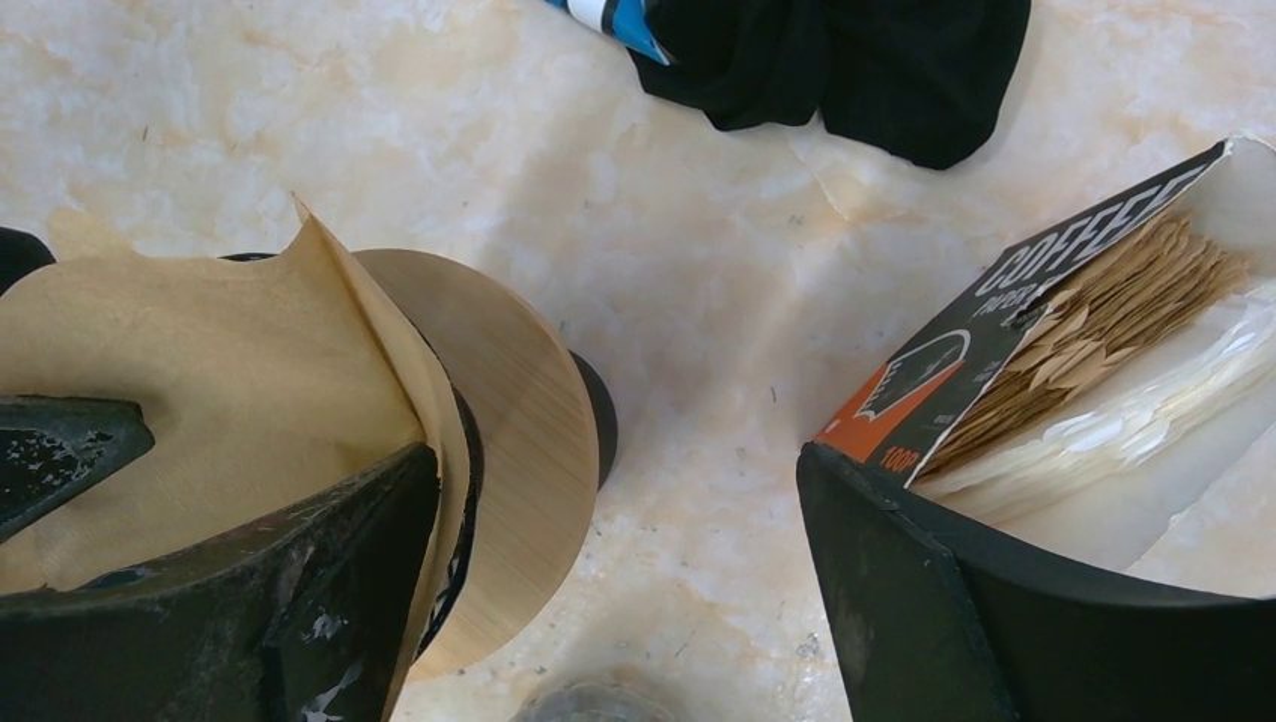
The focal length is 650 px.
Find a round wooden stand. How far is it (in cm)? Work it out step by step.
Position in the image: (507, 360)
Endpoints: (476, 271), (522, 628)
Apparent span = √((522 − 476)² + (628 − 271)²) = 360 px
Actual span ≈ 9.6 cm
Distance = focal length × actual span ÷ apparent span = 650 × 9.6 ÷ 360 = 17.3 cm
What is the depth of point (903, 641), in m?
0.10
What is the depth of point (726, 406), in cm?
31.0
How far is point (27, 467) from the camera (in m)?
0.12
